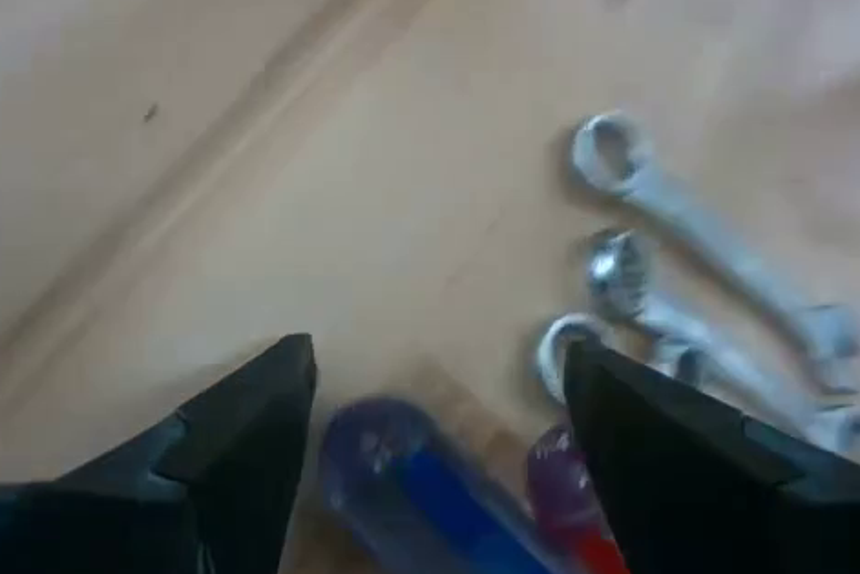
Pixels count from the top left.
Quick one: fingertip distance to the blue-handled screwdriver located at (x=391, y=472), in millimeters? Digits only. 22
